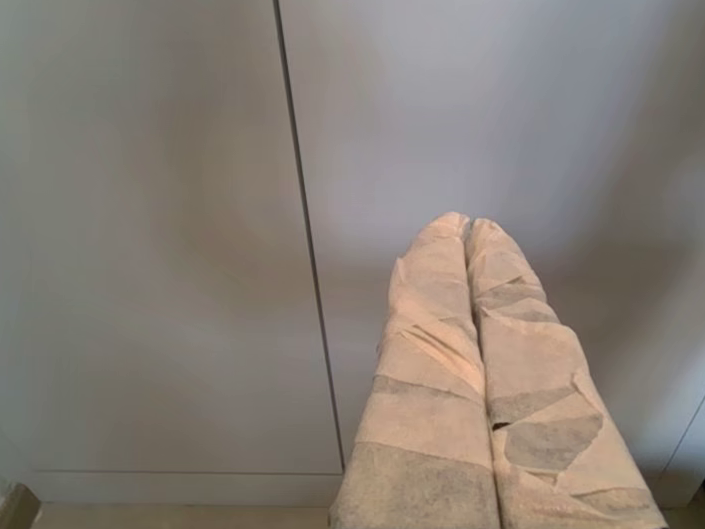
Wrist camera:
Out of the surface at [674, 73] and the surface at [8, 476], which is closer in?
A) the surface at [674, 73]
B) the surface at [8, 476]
A)
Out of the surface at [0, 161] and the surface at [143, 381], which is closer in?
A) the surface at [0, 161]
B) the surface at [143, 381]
A)
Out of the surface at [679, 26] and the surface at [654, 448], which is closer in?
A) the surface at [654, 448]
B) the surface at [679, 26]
B)
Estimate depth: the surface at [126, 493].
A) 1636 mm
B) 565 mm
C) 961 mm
C)
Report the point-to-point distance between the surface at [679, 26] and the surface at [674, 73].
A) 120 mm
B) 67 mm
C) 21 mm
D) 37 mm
D)
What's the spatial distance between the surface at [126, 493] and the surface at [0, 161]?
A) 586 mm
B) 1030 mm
A)
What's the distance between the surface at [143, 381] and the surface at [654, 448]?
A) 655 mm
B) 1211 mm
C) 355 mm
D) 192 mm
A)
